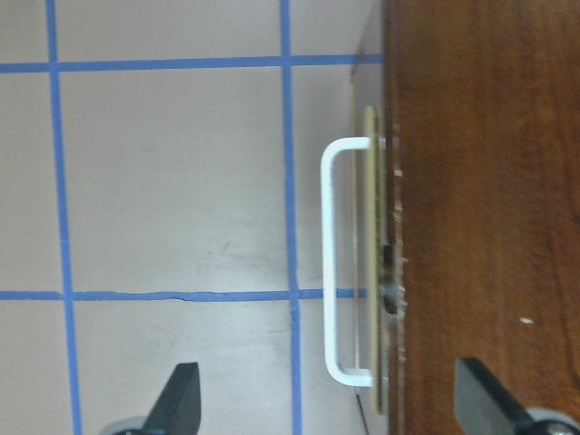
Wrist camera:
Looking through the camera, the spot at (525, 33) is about 21.7 centimetres away.
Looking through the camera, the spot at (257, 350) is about 45.1 centimetres away.
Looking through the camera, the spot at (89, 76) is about 43.5 centimetres away.
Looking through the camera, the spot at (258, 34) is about 42.7 centimetres away.
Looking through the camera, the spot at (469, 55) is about 21.8 centimetres away.
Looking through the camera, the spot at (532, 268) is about 22.4 centimetres away.
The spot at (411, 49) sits 21.8 centimetres from the camera.
